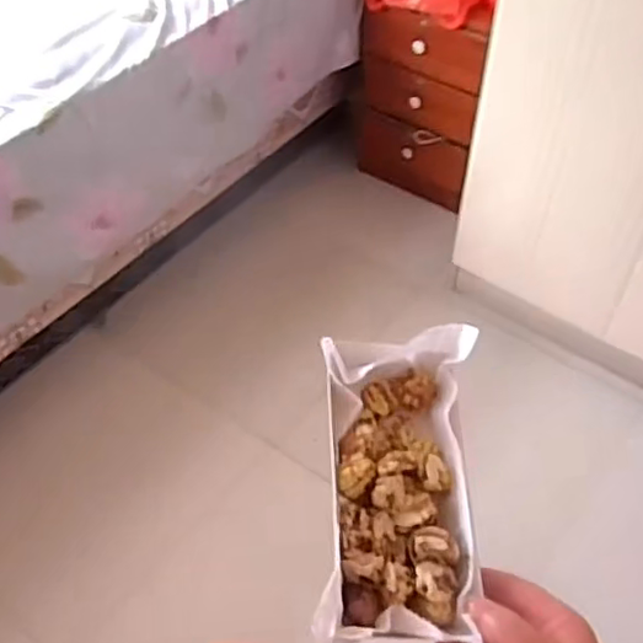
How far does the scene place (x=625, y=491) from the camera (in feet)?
5.543

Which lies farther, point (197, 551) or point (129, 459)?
point (129, 459)

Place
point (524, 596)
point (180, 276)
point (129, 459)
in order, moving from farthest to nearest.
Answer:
1. point (180, 276)
2. point (129, 459)
3. point (524, 596)

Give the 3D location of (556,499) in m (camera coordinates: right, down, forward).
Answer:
(0.570, 0.434, 1.777)

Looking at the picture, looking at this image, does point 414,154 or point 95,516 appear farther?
point 414,154

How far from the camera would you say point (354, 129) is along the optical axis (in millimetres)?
1925

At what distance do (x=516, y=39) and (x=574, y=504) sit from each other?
103.5cm

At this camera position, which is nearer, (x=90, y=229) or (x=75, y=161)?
(x=75, y=161)

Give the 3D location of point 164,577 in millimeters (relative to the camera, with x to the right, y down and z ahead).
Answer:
(-280, 455, 1282)

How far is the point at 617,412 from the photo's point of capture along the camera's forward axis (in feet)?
5.529

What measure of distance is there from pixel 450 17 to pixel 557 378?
82.6cm

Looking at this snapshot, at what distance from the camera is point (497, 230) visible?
1619 millimetres

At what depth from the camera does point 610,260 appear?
152.1 cm

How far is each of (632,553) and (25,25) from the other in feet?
5.550

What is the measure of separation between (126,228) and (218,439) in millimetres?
509

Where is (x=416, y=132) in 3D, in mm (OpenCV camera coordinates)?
(226, -448, 1824)

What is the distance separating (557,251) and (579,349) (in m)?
0.245

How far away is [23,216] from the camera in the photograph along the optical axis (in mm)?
1319

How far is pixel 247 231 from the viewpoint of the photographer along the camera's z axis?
185.9 centimetres

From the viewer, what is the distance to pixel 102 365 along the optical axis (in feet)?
5.288

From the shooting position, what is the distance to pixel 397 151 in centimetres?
188.2

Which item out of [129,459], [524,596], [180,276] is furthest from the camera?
[180,276]

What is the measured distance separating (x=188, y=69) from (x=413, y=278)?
0.661 meters
